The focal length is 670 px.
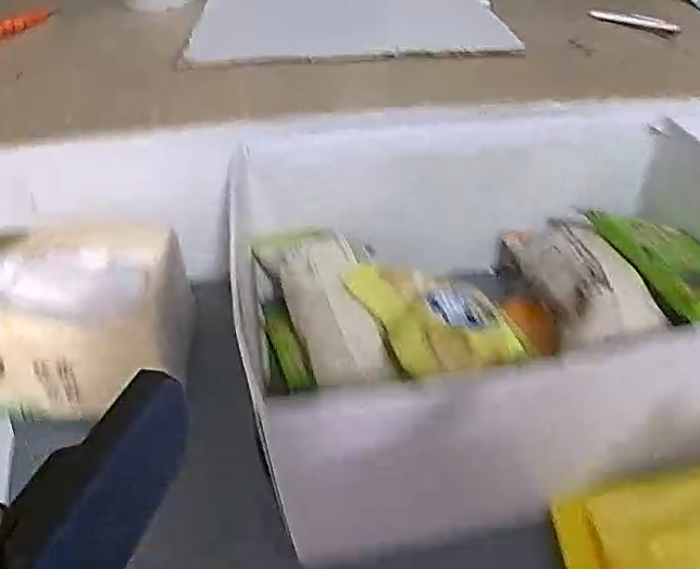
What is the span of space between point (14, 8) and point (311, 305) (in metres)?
0.553

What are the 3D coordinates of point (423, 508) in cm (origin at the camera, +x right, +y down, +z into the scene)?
(3.0, 10.3, 29.2)

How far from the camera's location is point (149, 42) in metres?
0.530

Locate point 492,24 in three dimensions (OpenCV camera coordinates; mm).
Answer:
(121, -225, 540)

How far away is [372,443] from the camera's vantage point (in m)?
0.251

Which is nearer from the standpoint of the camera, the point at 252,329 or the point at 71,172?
the point at 252,329

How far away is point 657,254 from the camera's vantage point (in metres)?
0.356

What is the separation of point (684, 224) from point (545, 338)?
136 millimetres

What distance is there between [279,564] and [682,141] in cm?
35.5

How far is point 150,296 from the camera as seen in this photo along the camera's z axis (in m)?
0.340

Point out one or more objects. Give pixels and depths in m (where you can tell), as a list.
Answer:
- grey sheet (351,22): 0.549 m
- stone window sill (77,91)
- tissue pack (69,314): 0.329 m
- yellow bag (671,556): 0.260 m
- white cardboard box (523,440): 0.269 m
- yellow pack (439,324): 0.325 m

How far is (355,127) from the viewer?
40.4 centimetres

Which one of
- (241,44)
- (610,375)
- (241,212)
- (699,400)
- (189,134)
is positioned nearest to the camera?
(610,375)

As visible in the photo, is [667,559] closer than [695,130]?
Yes

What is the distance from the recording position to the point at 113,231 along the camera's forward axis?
0.386 meters

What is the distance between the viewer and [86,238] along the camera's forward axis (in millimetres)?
380

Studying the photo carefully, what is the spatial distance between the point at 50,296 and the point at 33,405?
0.249ft

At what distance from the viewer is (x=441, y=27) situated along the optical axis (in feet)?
1.743
